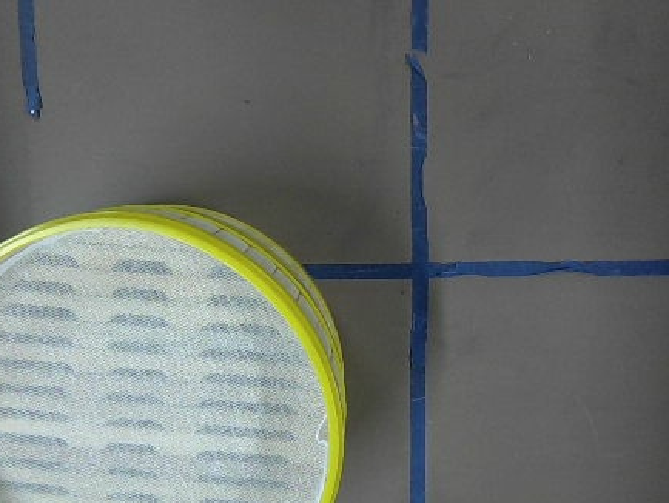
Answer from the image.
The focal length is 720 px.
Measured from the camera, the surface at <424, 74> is 0.445 metres away.
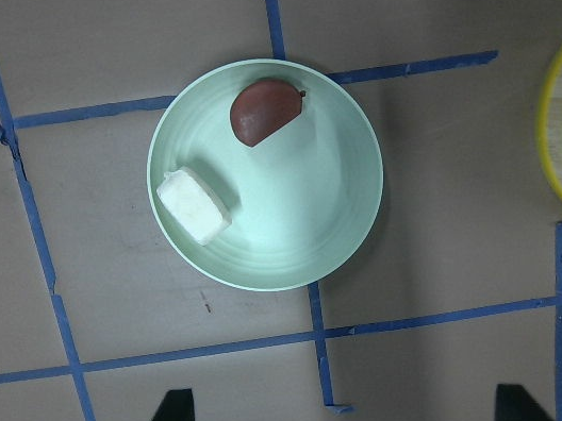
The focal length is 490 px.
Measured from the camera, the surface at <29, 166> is 0.445 metres away.
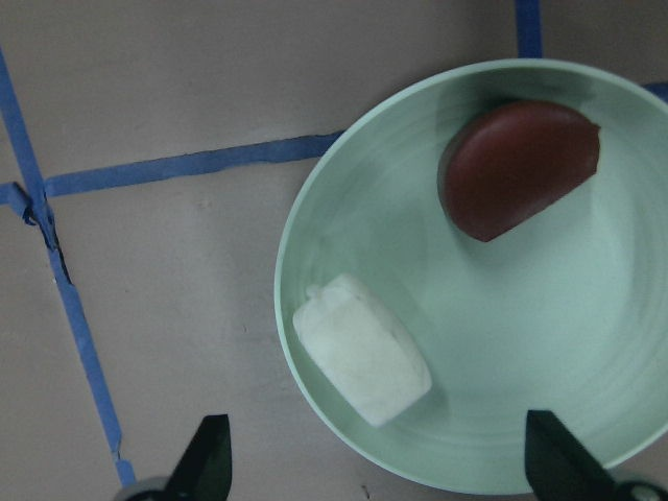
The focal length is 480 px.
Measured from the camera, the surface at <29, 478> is 0.289 metres away.
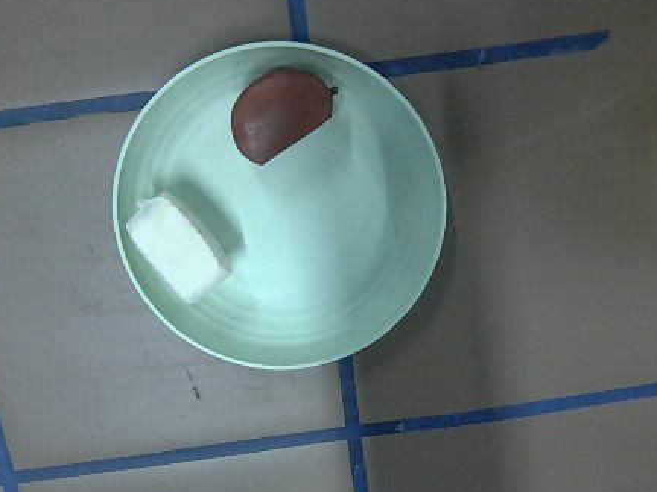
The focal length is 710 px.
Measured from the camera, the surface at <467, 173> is 0.450 metres away.
